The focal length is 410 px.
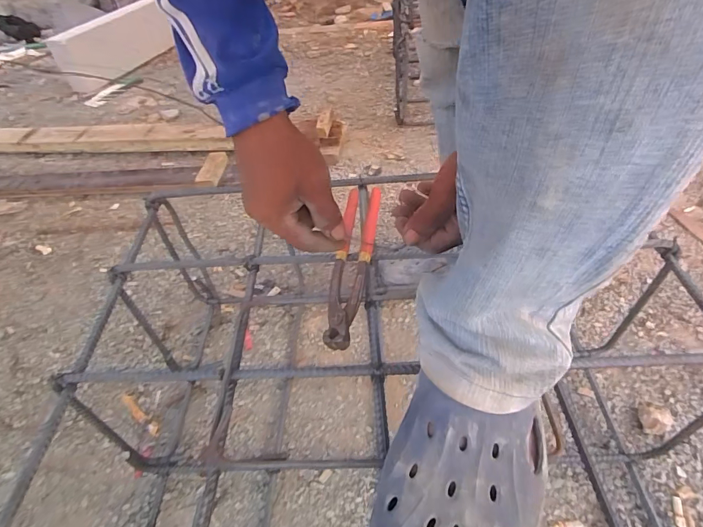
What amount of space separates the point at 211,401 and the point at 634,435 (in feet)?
2.158

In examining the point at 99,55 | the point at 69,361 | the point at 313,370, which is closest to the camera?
the point at 313,370

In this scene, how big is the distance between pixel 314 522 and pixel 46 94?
2.327 m

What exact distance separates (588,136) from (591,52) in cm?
2.9

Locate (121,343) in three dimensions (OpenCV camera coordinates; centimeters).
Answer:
(-44.6, 15.4, 79.3)

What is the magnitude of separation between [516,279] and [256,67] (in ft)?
0.783

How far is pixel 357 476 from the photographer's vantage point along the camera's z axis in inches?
23.06

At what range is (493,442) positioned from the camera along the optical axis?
283mm

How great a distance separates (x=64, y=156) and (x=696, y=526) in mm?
1805

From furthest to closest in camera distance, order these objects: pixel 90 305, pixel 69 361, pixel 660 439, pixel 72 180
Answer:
pixel 72 180 → pixel 90 305 → pixel 69 361 → pixel 660 439

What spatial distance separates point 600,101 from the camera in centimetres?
14.0

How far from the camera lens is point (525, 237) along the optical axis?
18.3 cm

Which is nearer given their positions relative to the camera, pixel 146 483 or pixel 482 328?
pixel 482 328

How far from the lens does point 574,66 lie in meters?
0.138

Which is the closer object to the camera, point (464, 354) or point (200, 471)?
point (464, 354)

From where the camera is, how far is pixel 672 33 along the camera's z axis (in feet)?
0.402

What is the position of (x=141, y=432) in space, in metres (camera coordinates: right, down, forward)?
(-0.339, 0.273, 0.660)

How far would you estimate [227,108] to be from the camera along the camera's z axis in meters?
0.311

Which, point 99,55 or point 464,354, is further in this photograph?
point 99,55

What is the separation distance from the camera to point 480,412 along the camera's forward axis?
282 millimetres

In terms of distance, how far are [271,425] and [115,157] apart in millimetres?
1153

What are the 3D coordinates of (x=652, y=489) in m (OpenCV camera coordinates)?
(0.399, 0.300, 0.543)

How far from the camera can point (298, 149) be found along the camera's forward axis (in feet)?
1.057
